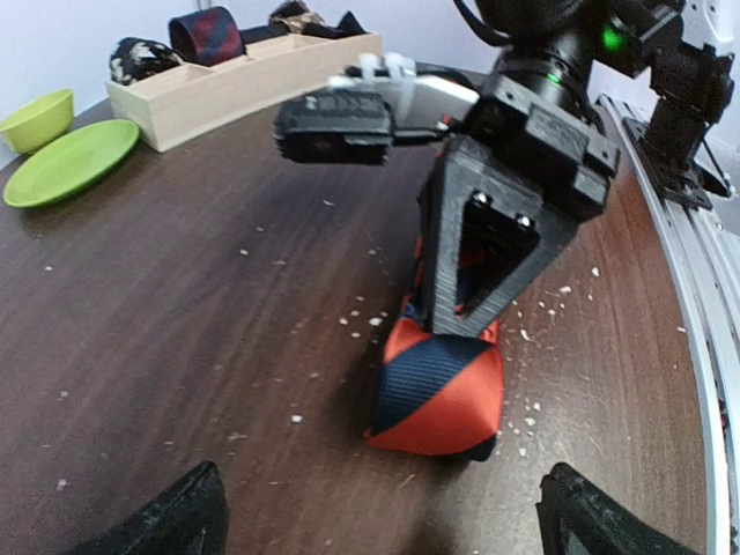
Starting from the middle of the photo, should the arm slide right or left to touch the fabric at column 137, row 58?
left
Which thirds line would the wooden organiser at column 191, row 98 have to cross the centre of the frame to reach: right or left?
right
